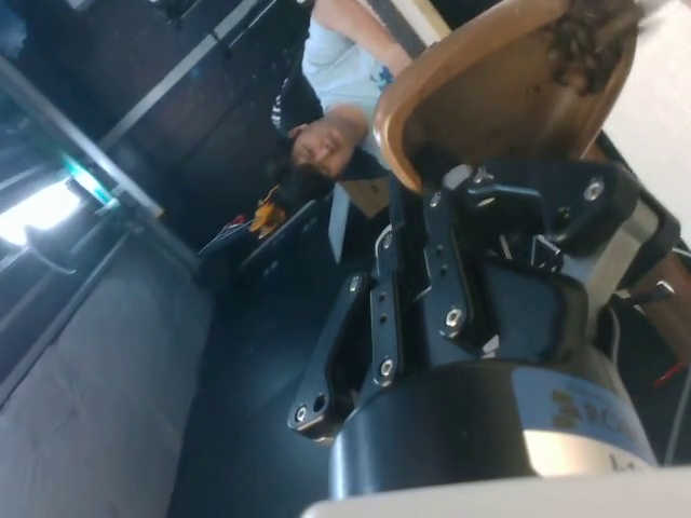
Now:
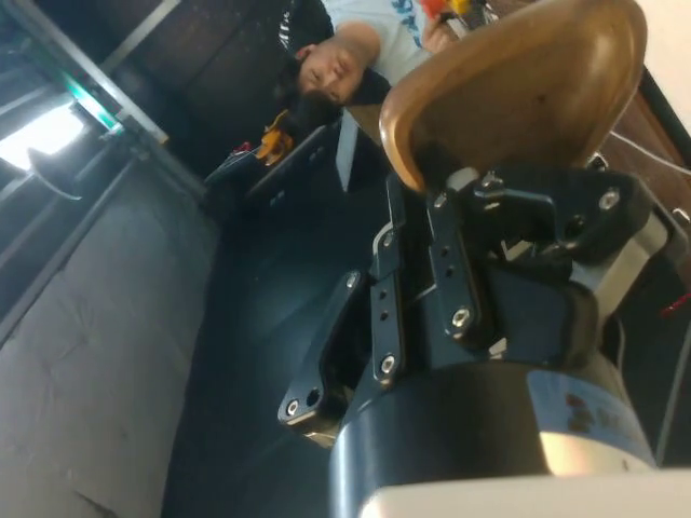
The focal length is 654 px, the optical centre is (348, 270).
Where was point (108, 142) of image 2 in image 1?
[103, 217]
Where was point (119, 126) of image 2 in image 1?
[114, 201]
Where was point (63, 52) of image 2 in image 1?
[60, 131]
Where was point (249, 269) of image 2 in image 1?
[242, 339]
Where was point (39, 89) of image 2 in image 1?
[36, 166]
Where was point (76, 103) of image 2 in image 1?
[72, 179]
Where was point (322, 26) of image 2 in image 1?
[312, 108]
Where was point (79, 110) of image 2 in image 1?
[75, 186]
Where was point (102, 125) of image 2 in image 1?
[97, 200]
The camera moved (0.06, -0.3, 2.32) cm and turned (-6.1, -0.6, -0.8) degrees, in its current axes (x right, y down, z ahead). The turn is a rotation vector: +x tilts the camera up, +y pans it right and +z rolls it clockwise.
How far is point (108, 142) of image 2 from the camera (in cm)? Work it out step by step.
In image 1: (103, 217)
Lens distortion: small
With the camera's turn undone = (103, 217) rotated by (6.1, 0.6, 0.8) degrees = (109, 143)
Parallax in x = 109 − 108 = 1 px, too small to triangulate
Estimated depth ≈ 451.6 cm
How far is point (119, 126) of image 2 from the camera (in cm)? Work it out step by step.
In image 1: (114, 201)
Lens distortion: small
With the camera's turn undone = (114, 201) rotated by (6.1, 0.6, 0.8) degrees = (119, 127)
Parallax in y = 127 − 126 = 1 px, too small to triangulate
Estimated depth ≈ 458.2 cm
